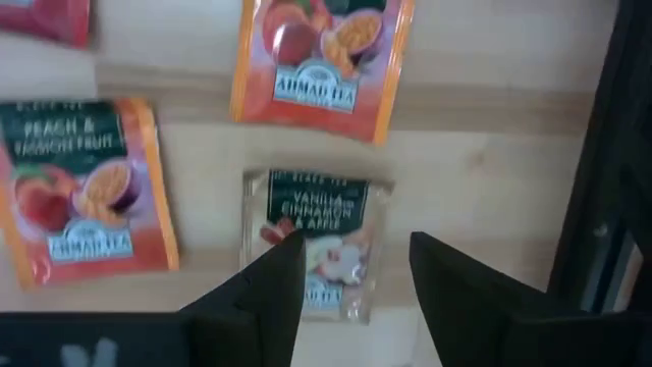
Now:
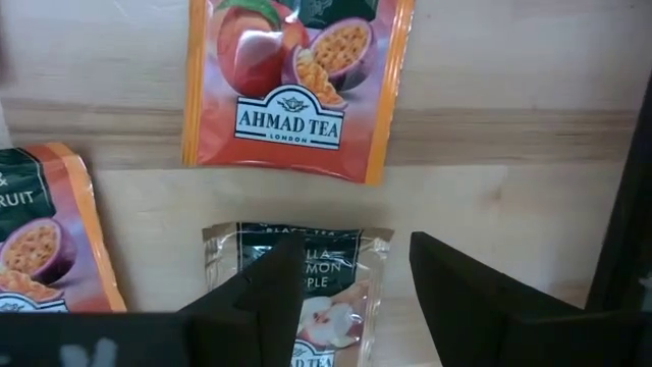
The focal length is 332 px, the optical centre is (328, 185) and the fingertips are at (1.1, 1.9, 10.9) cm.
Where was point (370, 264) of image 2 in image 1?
[375, 213]
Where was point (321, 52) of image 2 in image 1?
[342, 35]
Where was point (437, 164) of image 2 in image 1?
[431, 130]
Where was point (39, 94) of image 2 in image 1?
[121, 59]
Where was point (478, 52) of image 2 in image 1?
[466, 40]
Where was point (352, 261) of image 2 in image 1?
[361, 208]
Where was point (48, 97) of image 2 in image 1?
[129, 62]
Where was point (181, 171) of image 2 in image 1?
[229, 126]
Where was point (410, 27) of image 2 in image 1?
[411, 18]
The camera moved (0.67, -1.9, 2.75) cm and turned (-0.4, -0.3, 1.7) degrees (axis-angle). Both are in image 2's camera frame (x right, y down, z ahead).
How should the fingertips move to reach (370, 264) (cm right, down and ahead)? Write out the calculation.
In image 1: (375, 213)
Lens distortion: small
With the camera's turn undone = (375, 213) rotated by (0.4, 0.3, -1.7) degrees = (378, 209)
Shift in y = 209 - 264 = -55 px
Pixels from centre = 209 - 185 = 24 px
Depth = (focal length * move down - pixels from centre * move ahead) / shift = (332 * (-1.9) - 24 * 2.75) / (-55) = (-630.8 - 66) / (-55) = -696.8 / (-55) = 12.7 cm
Right of the camera = (x - centre x) * depth / focal length = (370 - 328) * 12.7 / 332 = 1.6 cm
Down from the camera = (y - centre y) * depth / focal length = (264 - 185) * 12.7 / 332 = 3.0 cm
From the fingertips = (right, down, depth) - fingertips = (1.6, 3.0, 12.7) - (1.1, 1.9, 10.9) = (0.5, 1.1, 1.8) cm
Between the fingers? maybe
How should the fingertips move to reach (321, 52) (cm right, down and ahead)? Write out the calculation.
In image 1: (342, 35)
Lens distortion: small
With the camera's turn undone = (342, 35) rotated by (0.4, 0.3, -1.7) degrees = (339, 32)
Shift in y = 32 - 52 = -20 px
Pixels from centre = 32 - 185 = -153 px
Depth = (focal length * move down - pixels from centre * move ahead) / shift = (332 * (-1.9) - (-153) * 2.75) / (-20) = (-630.8 - (-420.75)) / (-20) = -210.05 / (-20) = 10.5 cm
Right of the camera = (x - centre x) * depth / focal length = (321 - 328) * 10.5 / 332 = -0.2 cm
Down from the camera = (y - centre y) * depth / focal length = (52 - 185) * 10.5 / 332 = -4.2 cm
From the fingertips = (right, down, depth) - fingertips = (-0.2, -4.2, 10.5) - (1.1, 1.9, 10.9) = (-1.3, -6.1, -0.4) cm
Between the fingers? no
